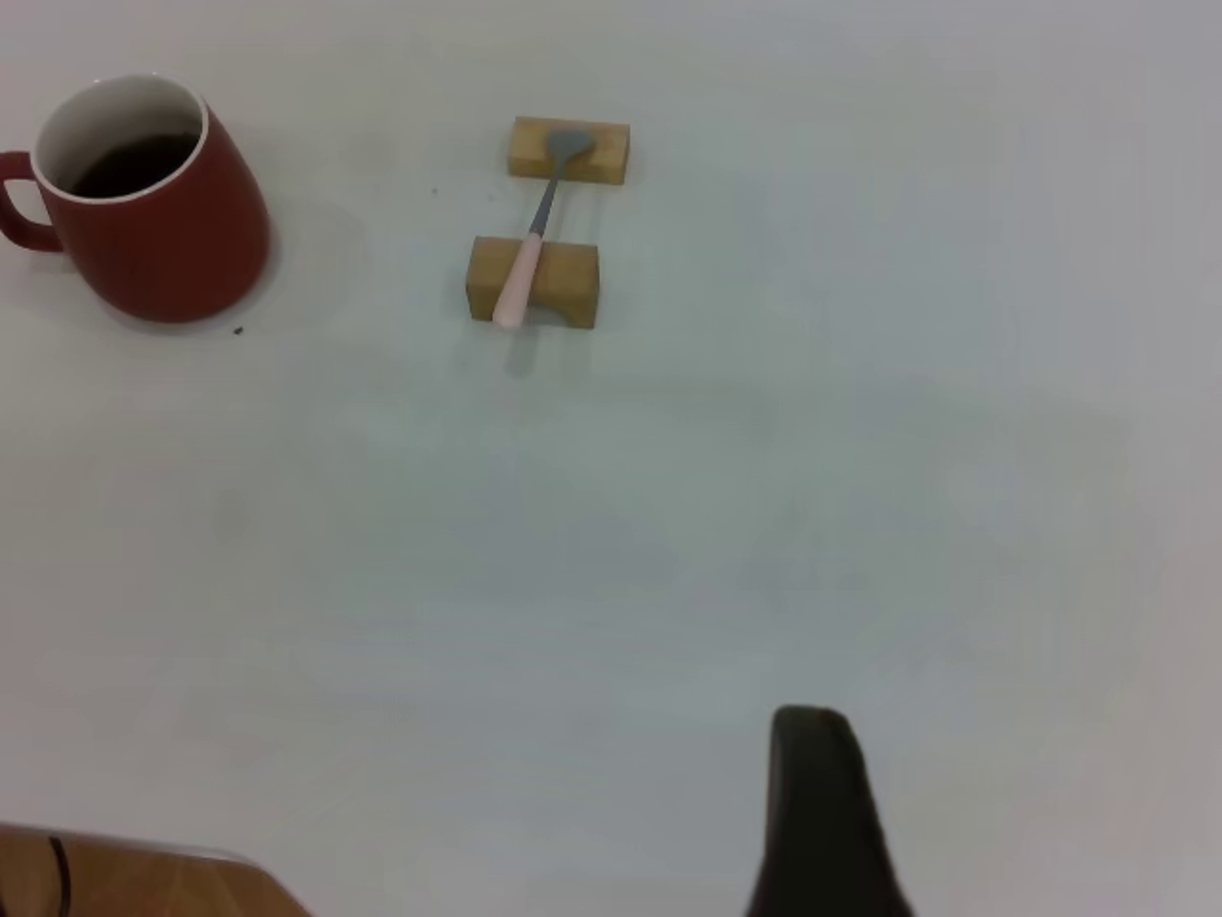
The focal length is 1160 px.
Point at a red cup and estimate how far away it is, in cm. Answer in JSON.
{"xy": [163, 218], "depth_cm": 51.5}
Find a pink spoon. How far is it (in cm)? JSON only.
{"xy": [529, 251], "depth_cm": 54.4}
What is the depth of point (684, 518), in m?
0.520
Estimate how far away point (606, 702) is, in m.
0.480
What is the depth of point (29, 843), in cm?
45.4
